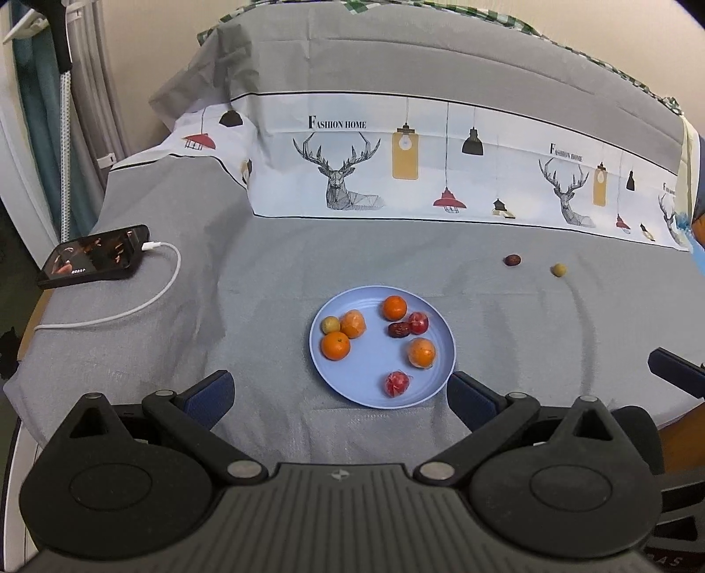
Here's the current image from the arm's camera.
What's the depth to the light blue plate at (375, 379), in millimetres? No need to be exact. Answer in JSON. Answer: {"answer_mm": 415}
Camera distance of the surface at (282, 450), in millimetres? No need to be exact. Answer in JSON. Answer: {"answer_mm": 344}
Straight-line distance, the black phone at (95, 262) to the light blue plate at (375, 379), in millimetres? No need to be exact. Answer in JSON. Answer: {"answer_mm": 374}
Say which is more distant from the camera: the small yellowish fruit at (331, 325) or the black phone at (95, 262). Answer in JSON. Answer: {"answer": "small yellowish fruit"}
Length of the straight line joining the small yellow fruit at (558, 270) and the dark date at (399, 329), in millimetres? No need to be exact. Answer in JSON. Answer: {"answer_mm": 394}
